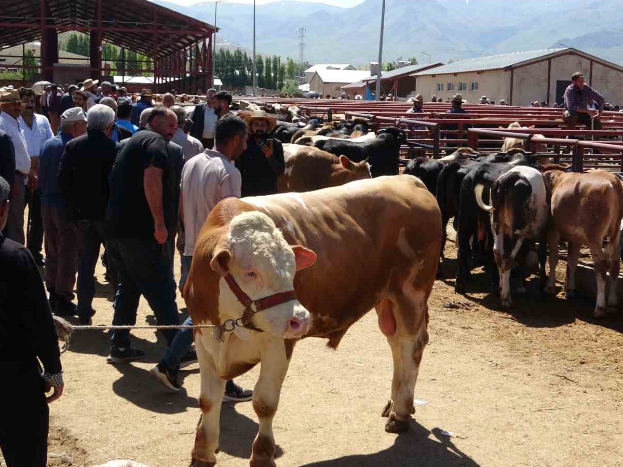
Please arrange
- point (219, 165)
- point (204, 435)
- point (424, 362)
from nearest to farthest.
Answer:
point (204, 435)
point (219, 165)
point (424, 362)

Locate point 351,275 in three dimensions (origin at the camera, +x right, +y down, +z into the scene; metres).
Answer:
(0.24, 0.26, 4.89)

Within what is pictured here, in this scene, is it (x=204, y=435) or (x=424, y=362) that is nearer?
(x=204, y=435)

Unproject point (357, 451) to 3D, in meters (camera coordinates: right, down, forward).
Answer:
(0.29, 1.37, 5.05)

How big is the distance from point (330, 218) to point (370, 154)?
7.95 m

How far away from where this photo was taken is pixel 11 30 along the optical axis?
50.1 metres

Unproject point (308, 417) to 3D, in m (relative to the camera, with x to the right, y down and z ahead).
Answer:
(-0.02, 1.27, 5.54)

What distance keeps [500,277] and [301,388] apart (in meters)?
3.93

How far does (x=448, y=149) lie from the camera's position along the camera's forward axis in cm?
1587

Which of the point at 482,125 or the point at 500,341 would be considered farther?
the point at 482,125

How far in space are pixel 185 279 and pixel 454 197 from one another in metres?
4.73

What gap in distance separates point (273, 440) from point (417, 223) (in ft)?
5.90

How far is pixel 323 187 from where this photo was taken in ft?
33.9

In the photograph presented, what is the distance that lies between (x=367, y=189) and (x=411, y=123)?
9.00m

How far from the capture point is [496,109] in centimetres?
2302

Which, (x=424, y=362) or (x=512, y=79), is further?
(x=512, y=79)

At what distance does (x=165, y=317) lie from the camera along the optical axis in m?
6.28

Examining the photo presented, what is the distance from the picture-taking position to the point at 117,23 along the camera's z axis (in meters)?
44.0

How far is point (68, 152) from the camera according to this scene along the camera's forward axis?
722cm

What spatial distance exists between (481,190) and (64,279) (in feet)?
16.3

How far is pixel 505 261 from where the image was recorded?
9.15 meters

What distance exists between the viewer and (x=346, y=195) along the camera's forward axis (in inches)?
202

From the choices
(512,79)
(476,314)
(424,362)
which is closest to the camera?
(424,362)
